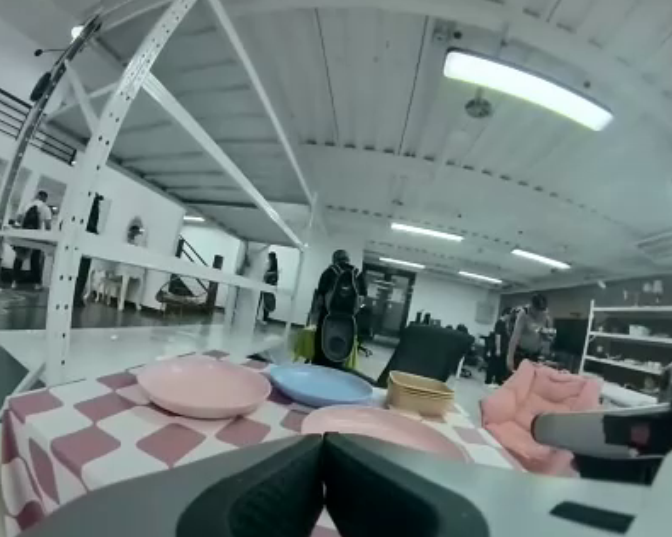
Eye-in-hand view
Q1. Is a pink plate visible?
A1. Yes

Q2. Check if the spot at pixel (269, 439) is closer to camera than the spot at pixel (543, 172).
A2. Yes

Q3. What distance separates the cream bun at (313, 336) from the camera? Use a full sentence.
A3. This image doesn't seem to have a cream bun in it.

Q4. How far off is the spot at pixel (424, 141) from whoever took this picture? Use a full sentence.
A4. The distance between the camera and the spot at pixel (424, 141) comes out to 8.8 feet.

